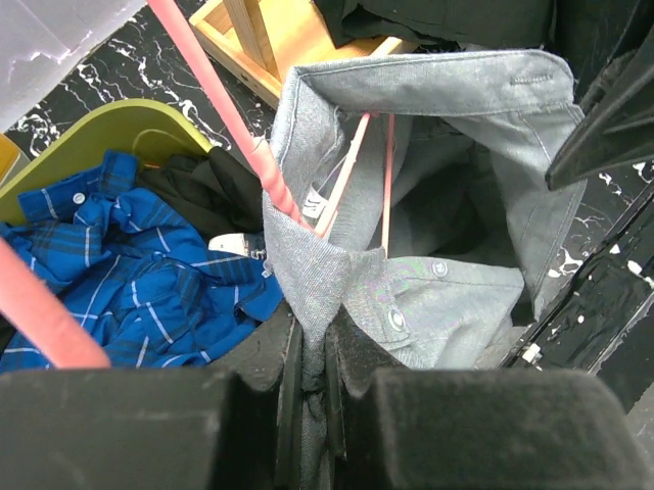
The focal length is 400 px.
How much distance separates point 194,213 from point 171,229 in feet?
0.096

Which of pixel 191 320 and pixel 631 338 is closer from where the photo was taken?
pixel 191 320

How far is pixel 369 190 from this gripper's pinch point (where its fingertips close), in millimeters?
105

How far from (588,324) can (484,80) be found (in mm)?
383

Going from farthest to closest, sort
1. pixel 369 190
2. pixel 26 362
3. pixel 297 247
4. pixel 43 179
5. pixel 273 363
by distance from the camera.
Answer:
pixel 26 362, pixel 43 179, pixel 369 190, pixel 297 247, pixel 273 363

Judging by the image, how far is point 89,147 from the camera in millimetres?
389

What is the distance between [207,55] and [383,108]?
1.493 ft

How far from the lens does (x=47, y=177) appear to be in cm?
37.8

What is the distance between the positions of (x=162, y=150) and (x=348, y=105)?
11.59 inches

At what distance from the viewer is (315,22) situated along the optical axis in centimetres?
56.0

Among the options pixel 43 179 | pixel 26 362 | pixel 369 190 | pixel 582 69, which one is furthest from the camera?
pixel 582 69

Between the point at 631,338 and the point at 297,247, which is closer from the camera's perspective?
the point at 297,247

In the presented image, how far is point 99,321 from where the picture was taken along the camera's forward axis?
1.292 feet

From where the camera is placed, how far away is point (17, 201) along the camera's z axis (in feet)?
1.216

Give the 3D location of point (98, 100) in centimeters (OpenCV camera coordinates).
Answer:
(-31.8, -21.2, 57.0)

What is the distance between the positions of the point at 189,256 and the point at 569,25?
0.518 m

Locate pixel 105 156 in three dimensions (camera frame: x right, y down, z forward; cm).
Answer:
(-22.0, -9.3, 40.8)

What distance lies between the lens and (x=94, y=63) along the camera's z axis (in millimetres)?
585

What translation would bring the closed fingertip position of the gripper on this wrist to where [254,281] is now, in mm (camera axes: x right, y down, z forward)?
(-63, 15, 254)

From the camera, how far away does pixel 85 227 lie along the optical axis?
1.236 ft

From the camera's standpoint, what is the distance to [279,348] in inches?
3.55

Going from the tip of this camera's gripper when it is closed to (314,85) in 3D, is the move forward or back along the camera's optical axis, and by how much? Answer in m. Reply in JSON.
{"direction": "forward", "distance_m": 0.044}

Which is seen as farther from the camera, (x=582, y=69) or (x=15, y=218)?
(x=582, y=69)

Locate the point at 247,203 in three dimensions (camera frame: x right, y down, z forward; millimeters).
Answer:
(-61, -38, 343)

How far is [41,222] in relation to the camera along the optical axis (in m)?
0.392

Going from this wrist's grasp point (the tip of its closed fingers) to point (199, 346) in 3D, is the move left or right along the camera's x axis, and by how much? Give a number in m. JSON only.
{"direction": "left", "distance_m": 0.115}

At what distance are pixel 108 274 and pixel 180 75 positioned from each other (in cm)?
31.4
